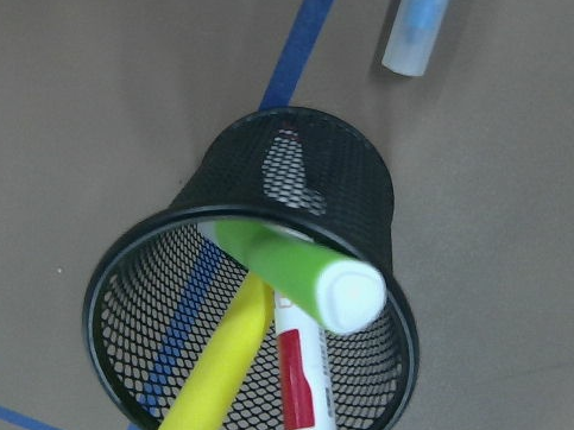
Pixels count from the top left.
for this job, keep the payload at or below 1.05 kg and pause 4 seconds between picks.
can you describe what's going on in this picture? a black mesh cup is on a grayish surface with a green, a yellow and a red-and-white marker-like item in it. a whitish-blue item lies near the top edge, and blue lines run across the surface.
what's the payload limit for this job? the payload limit is 1.05 kg.
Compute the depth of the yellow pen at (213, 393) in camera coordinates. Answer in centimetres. About 14.1 cm
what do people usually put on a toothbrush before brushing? toothpaste
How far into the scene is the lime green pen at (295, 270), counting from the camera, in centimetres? About 12.2 cm
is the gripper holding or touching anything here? no gripper fingers are in view, so nothing can be seen being held or touched.
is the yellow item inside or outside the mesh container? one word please inside
